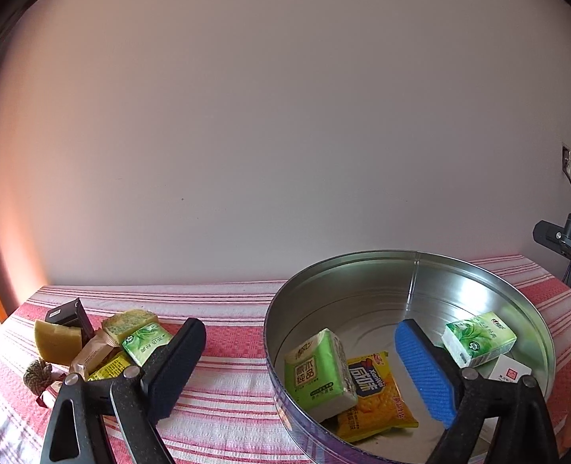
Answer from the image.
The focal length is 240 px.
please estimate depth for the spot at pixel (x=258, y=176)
12.4 inches
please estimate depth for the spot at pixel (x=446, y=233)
13.4 inches
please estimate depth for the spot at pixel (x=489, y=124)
10.9 inches
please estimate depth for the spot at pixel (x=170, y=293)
13.4 inches
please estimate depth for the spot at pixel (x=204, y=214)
13.1 inches
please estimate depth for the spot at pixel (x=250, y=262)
14.1 inches
